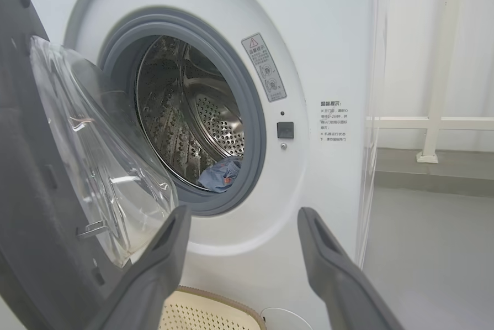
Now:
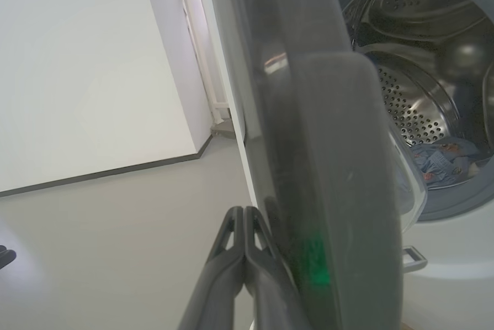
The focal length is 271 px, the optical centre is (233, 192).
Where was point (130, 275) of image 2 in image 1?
out of view
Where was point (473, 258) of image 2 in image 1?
[251, 235]
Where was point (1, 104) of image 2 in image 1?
out of view
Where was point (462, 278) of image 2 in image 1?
[246, 250]
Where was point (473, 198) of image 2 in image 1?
[239, 192]
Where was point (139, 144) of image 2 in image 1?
out of view
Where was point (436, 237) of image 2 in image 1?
[229, 224]
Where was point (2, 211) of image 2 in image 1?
out of view
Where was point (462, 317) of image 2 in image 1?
[255, 280]
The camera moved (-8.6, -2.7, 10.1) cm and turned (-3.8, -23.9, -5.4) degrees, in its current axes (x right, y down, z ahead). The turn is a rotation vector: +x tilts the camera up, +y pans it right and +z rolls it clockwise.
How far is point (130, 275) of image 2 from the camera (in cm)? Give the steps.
Match in image 1: out of view, so can't triangulate
Depth by eye: about 96.1 cm
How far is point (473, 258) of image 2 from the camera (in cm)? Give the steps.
Match in image 1: (251, 235)
Lens distortion: too large to triangulate
Depth by eye: about 32.9 cm
